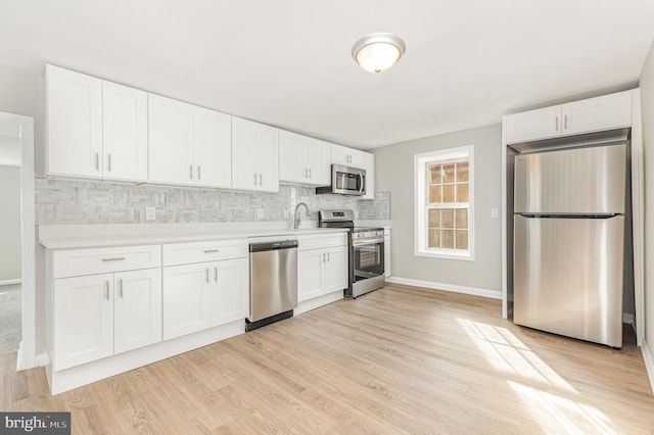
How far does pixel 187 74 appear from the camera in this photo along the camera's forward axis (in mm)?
2391

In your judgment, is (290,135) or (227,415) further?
(290,135)

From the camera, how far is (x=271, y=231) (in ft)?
11.3

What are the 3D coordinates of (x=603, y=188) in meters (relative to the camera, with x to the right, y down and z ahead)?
(2.33, -0.25, 2.51)

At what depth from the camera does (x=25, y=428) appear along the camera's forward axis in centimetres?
160

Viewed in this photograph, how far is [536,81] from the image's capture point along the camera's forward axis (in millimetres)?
2574

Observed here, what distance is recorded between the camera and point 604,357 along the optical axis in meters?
2.35

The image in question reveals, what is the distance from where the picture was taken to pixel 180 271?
8.04 feet

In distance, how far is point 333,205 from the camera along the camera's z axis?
4.95 m

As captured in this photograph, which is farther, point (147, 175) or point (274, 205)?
point (274, 205)

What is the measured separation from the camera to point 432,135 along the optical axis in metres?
4.45

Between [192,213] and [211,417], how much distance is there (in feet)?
6.65

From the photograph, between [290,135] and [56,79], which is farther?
[290,135]

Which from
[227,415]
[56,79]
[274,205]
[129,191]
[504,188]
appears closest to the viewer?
[227,415]

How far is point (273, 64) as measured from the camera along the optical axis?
2285 millimetres

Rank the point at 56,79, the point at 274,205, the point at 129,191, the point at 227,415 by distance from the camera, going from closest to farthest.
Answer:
the point at 227,415
the point at 56,79
the point at 129,191
the point at 274,205

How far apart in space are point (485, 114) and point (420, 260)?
2.26 meters

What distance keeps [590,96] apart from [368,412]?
3480mm

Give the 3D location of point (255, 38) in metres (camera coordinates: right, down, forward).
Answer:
(-0.46, -1.17, 1.94)

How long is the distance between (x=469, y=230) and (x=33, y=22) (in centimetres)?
467

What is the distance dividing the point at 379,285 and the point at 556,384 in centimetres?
269

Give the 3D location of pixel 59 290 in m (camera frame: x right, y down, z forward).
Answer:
(-1.72, 0.47, 1.91)

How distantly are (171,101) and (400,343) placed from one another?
9.94 feet
